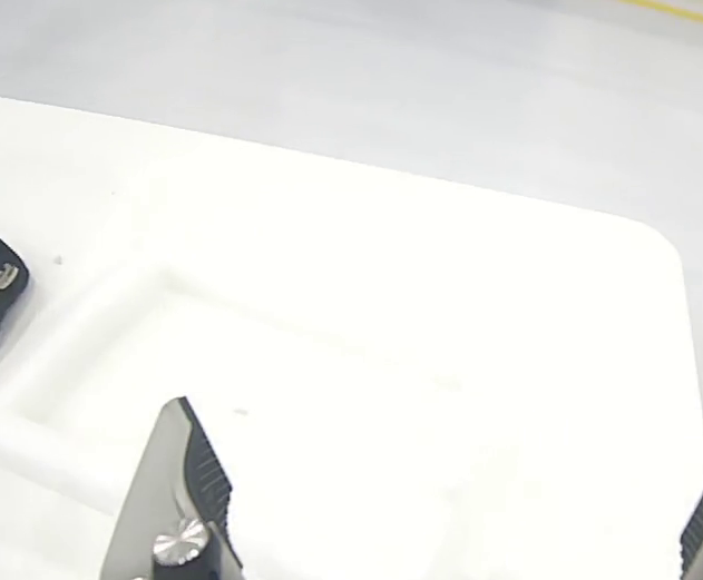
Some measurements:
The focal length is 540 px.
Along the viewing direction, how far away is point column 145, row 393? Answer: 35cm.
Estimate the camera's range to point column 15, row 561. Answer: 28cm.
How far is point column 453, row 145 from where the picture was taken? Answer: 173cm.
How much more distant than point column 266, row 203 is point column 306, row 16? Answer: 179cm.
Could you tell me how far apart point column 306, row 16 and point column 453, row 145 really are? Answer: 95cm.
